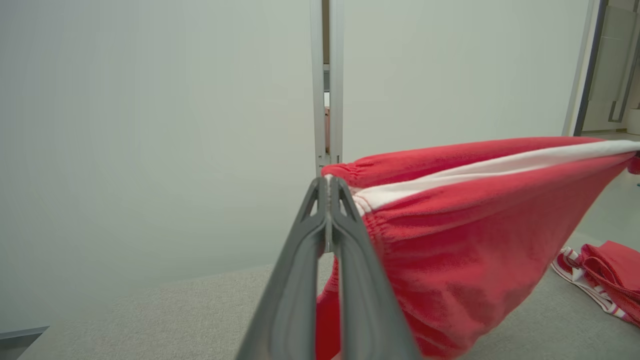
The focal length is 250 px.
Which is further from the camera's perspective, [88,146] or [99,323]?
[88,146]

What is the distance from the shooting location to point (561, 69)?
33.98 inches

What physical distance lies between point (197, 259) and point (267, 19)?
704 mm

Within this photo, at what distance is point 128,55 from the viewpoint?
55.4 centimetres

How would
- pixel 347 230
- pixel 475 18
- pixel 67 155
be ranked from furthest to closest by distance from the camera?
pixel 475 18 → pixel 67 155 → pixel 347 230

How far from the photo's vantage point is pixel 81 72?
0.538 m

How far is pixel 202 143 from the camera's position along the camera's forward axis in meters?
0.647

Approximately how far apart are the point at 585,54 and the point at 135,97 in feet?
4.919

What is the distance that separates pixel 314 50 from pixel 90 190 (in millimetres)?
689

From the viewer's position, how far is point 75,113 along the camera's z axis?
1.823 feet

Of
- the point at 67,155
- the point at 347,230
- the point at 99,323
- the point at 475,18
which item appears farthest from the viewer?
the point at 475,18

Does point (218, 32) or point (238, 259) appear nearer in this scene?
point (218, 32)

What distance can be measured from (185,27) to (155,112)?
0.711 feet

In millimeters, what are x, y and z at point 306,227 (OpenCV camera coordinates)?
(-4, 18, 78)

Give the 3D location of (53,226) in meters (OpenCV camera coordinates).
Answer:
(-0.701, 0.145, 0.606)

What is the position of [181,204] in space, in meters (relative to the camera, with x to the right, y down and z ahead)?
(-0.385, 0.093, 0.676)

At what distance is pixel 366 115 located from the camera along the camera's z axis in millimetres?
730

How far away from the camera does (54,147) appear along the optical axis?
562 millimetres

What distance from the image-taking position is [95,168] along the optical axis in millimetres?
598

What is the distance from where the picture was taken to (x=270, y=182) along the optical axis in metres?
0.722

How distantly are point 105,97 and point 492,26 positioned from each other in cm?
111.8

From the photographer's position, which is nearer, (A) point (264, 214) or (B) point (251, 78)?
(B) point (251, 78)

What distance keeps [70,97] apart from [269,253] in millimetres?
656
